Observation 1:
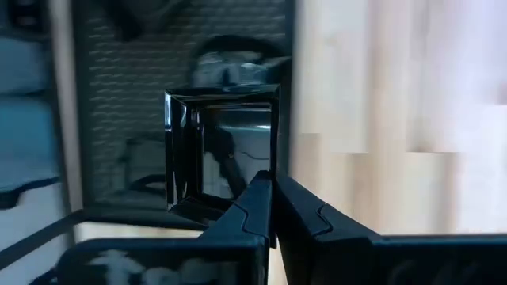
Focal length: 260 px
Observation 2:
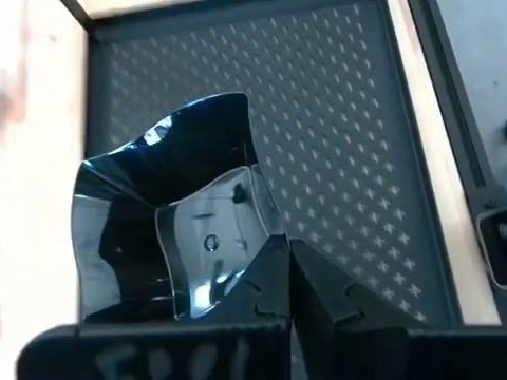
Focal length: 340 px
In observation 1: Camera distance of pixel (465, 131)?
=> ~0.242 m
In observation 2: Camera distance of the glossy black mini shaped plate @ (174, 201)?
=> ~0.149 m
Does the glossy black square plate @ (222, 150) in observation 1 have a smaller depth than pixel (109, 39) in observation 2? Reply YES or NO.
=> YES
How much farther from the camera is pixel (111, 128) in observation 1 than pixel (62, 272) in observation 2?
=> 0.044 m
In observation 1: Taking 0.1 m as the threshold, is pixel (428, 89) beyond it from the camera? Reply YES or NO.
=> YES
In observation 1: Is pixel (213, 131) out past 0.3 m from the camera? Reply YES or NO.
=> NO
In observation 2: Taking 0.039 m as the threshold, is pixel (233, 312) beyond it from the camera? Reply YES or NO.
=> YES
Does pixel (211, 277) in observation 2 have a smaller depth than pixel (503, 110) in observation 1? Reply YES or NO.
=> YES
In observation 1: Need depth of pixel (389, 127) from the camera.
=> ~0.249 m
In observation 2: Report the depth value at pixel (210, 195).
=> ~0.144 m
